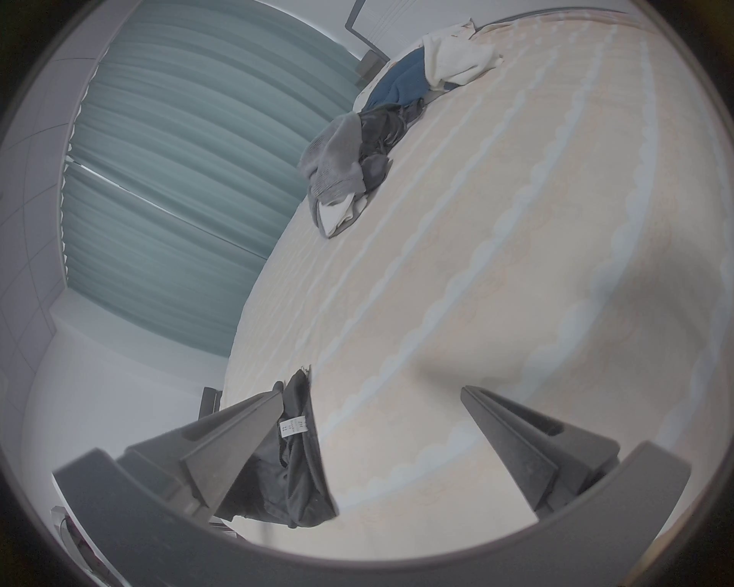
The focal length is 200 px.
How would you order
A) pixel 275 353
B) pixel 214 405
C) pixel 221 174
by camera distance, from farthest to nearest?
pixel 214 405 → pixel 221 174 → pixel 275 353

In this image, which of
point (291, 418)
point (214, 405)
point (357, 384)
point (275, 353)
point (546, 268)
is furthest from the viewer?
point (214, 405)

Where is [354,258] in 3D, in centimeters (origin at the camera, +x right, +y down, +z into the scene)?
(-1.6, -5.0, 27.5)

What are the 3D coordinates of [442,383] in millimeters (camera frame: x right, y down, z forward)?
(50, 58, 118)

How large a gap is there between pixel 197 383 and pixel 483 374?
2.800 metres

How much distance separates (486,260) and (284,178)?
1.586m

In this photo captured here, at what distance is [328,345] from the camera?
24.1 cm

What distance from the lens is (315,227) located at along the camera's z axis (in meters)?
0.538

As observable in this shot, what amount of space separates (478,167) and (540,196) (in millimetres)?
78

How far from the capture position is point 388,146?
34.6 cm

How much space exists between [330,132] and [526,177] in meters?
0.351

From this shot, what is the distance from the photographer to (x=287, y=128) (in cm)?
107.0

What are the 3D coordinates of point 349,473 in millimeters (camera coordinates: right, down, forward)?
(-15, 157, 137)

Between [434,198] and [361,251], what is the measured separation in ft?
0.385

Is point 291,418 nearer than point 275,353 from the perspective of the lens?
Yes

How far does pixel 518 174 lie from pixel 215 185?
5.763ft

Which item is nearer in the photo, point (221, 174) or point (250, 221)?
point (221, 174)

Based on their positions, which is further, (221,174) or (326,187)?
(221,174)

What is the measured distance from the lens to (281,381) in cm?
30.6

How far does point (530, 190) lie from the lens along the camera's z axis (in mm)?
111

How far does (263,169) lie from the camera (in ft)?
3.926

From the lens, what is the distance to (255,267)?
1.645m

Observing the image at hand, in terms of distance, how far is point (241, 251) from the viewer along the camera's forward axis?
151.6 cm
